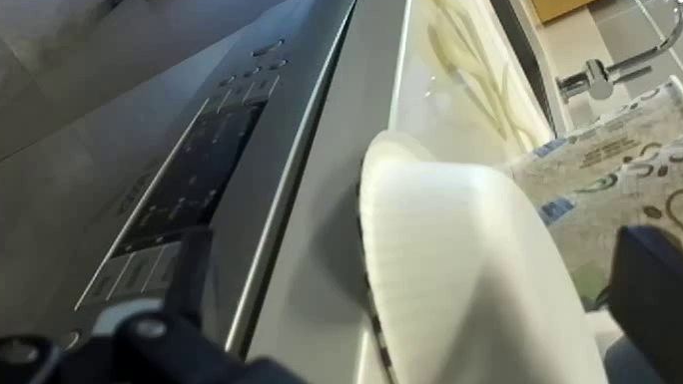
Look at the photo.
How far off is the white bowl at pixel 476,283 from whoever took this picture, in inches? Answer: 8.2 inches.
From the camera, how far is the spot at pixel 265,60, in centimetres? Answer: 44.1 centimetres.
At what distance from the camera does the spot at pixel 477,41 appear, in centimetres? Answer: 54.1 centimetres.
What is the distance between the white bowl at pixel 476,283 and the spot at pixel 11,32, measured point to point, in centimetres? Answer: 125.7 centimetres.
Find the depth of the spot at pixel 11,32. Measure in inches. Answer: 49.4 inches.
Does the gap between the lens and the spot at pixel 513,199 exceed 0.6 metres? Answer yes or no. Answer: No.
